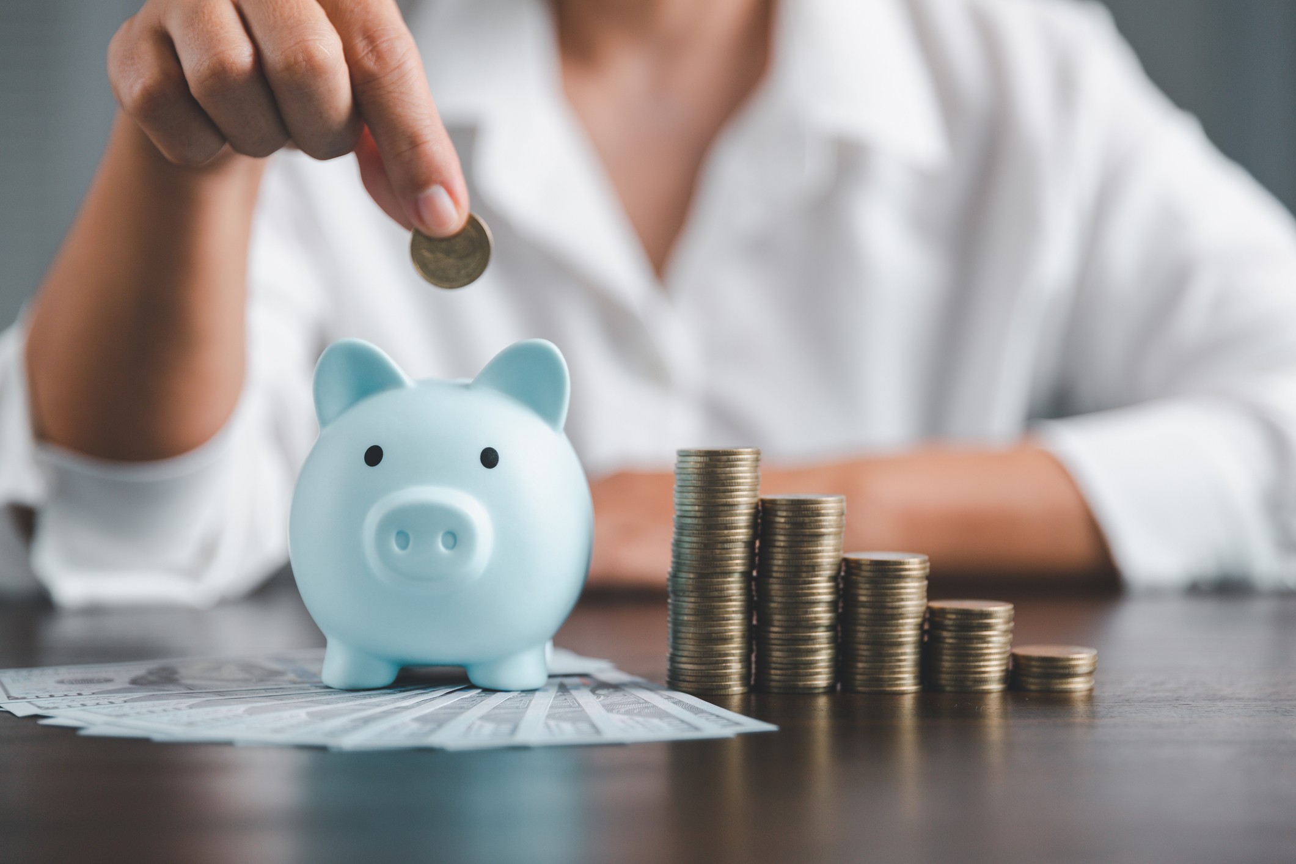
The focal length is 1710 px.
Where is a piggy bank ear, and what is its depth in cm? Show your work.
Location: (531, 379)
Edge pixels: (495, 357), (566, 401)
Apparent size = √((566 − 495)² + (401 − 357)²) = 84 px
True size ≈ 2.2 cm
Depth = focal length × true size ÷ apparent size = 1710 × 2.2 ÷ 84 = 44.8 cm
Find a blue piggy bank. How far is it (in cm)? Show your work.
Location: (440, 519)
Edge pixels: (432, 663), (447, 381)
Apparent size = √((447 − 432)² + (663 − 381)²) = 282 px
True size ≈ 7.2 cm
Depth = focal length × true size ÷ apparent size = 1710 × 7.2 ÷ 282 = 43.7 cm
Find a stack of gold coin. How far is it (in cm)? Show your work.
Location: (713, 570)
Edge pixels: (708, 692), (718, 451)
Apparent size = √((718 − 708)² + (692 − 451)²) = 241 px
True size ≈ 6.2 cm
Depth = focal length × true size ÷ apparent size = 1710 × 6.2 ÷ 241 = 44.0 cm
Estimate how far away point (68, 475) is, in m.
0.679
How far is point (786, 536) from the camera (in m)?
0.442
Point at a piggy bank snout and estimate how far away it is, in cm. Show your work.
Location: (429, 536)
Edge pixels: (365, 533), (493, 539)
Apparent size = √((493 − 365)² + (539 − 533)²) = 128 px
True size ≈ 3.2 cm
Depth = focal length × true size ÷ apparent size = 1710 × 3.2 ÷ 128 = 42.8 cm
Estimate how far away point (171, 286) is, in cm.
63.0
